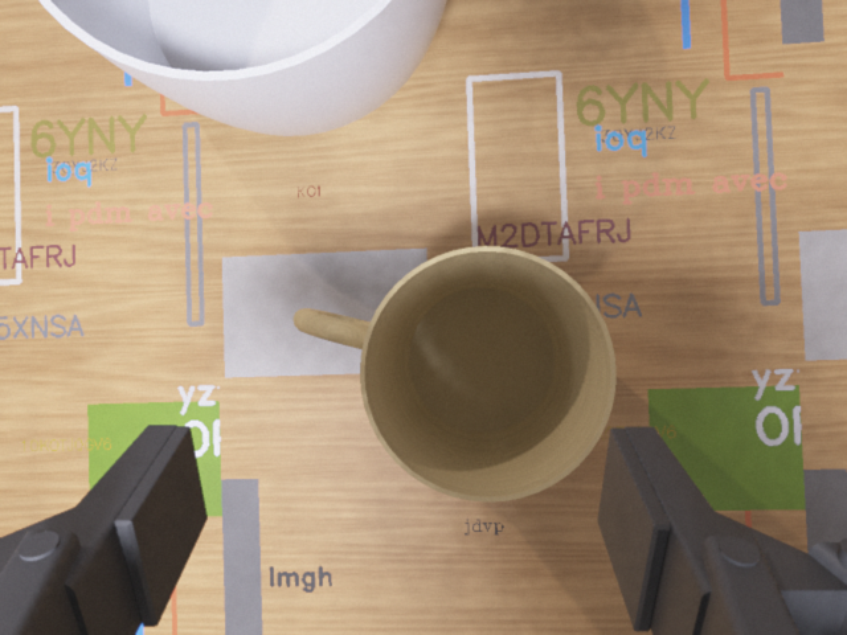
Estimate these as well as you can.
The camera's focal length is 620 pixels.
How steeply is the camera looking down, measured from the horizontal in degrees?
85 degrees.
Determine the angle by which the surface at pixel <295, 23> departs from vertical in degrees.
90 degrees.
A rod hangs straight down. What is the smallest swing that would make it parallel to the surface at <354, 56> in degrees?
1 degree.
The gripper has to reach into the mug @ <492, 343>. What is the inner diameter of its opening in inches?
3.5 inches.
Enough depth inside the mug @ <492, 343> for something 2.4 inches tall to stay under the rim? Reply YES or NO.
YES.
